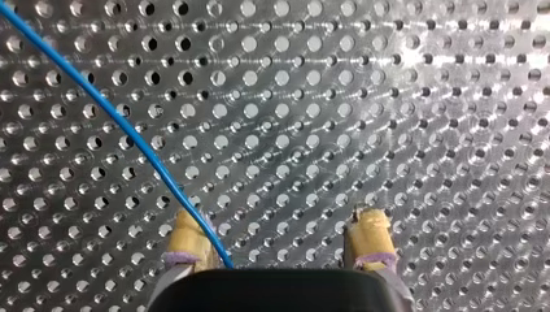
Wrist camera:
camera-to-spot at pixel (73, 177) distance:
254 millimeters.
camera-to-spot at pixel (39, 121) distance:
245 millimeters.
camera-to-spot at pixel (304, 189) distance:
261 millimeters.
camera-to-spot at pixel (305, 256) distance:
272 millimeters.
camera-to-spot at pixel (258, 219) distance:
265 millimeters.
